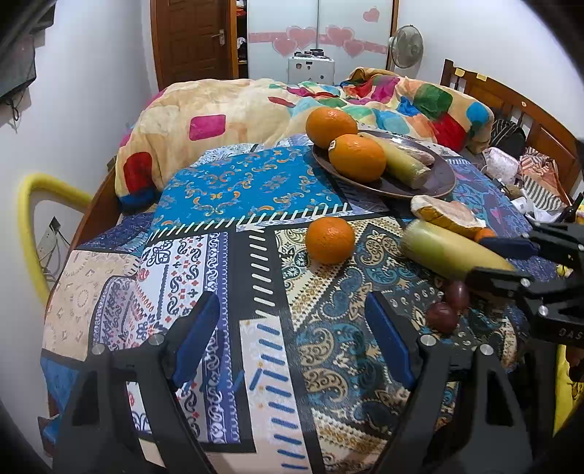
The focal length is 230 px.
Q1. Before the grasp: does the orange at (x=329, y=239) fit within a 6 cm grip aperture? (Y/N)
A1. Y

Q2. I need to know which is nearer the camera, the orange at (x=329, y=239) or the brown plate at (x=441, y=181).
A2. Out of the orange at (x=329, y=239) and the brown plate at (x=441, y=181), closest to the camera is the orange.

